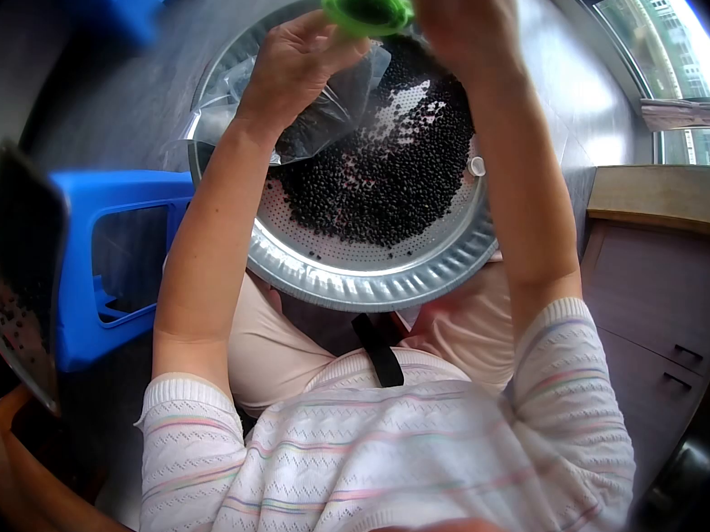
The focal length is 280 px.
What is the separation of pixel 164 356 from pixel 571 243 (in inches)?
14.16

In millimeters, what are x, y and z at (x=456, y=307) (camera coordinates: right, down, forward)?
(165, 69, 430)

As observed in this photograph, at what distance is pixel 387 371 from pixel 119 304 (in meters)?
0.803

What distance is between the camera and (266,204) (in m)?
0.377

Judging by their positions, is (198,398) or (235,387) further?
(235,387)

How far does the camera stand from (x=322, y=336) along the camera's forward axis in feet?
2.539

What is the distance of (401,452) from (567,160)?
1203mm

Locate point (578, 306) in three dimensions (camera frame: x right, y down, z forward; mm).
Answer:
(185, 35, 174)

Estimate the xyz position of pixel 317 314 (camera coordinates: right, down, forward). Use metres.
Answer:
(-0.102, 0.134, 0.762)

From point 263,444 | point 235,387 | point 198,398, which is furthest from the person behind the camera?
point 235,387

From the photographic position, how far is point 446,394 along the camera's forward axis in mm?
236

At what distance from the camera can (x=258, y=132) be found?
0.174 metres

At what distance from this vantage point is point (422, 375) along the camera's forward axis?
35.0 centimetres

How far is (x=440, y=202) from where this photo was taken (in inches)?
16.19

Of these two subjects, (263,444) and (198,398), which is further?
(263,444)

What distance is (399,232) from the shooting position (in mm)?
415

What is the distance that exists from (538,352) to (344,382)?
24.9 centimetres

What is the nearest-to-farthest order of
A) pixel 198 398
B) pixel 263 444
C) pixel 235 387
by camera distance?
pixel 198 398
pixel 263 444
pixel 235 387

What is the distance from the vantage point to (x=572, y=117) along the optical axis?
77.5cm

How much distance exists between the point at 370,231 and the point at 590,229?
1136 millimetres

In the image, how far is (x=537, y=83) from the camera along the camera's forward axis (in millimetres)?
733

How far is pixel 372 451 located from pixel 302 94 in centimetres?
26.4
